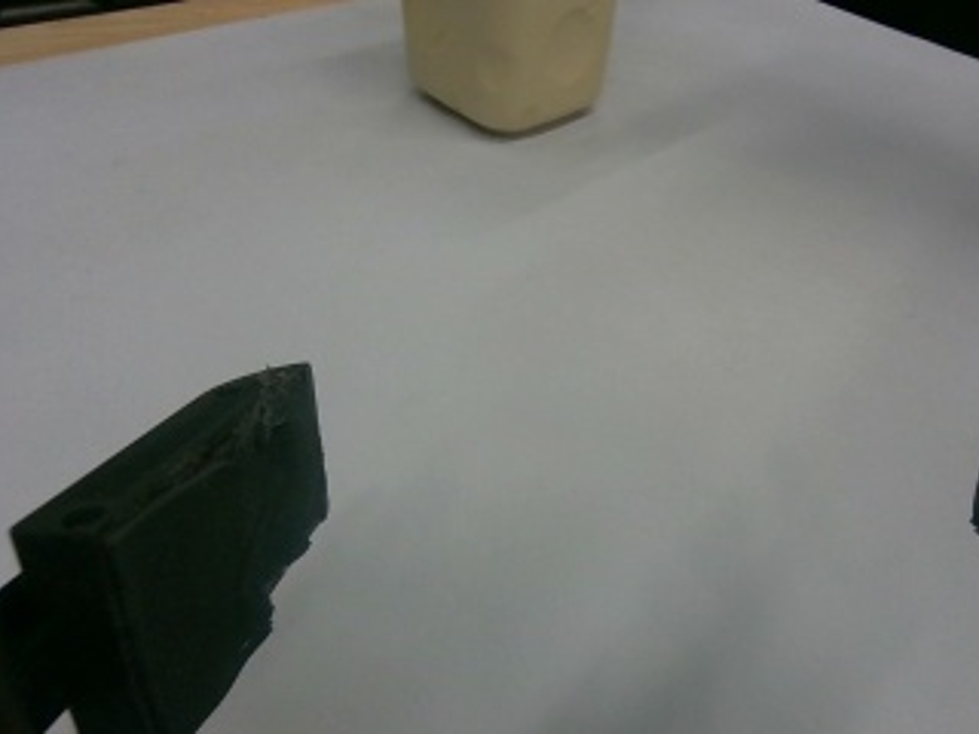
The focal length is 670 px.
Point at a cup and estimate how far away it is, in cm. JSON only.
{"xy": [512, 62], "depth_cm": 29.2}
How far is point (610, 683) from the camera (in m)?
0.153
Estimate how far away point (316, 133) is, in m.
0.305
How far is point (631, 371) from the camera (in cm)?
22.5
